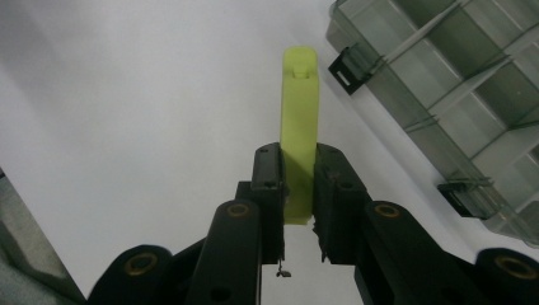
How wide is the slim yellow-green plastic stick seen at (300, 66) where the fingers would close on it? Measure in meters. 0.010 meters.
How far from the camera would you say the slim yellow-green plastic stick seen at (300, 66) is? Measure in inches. 3.3 inches.
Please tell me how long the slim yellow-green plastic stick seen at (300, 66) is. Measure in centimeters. 5.6 centimeters.
